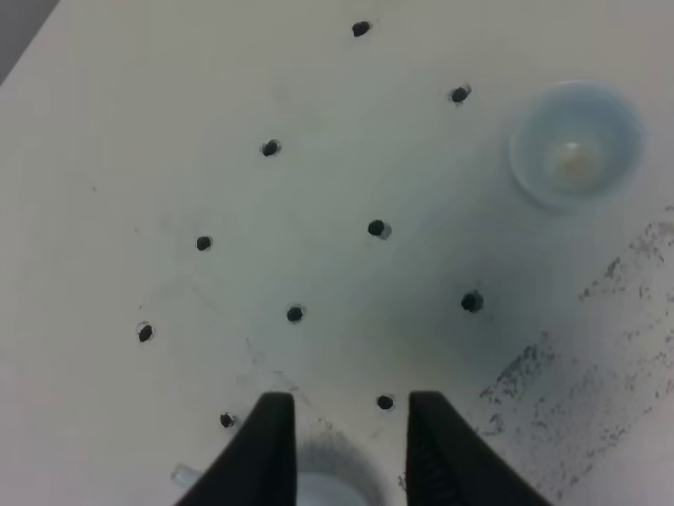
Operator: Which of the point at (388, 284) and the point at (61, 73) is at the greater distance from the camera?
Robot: the point at (61, 73)
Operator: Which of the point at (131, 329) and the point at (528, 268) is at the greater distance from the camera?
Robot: the point at (131, 329)
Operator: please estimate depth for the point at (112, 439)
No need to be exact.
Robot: 0.40 m
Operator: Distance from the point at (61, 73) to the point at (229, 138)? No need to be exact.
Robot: 0.14 m
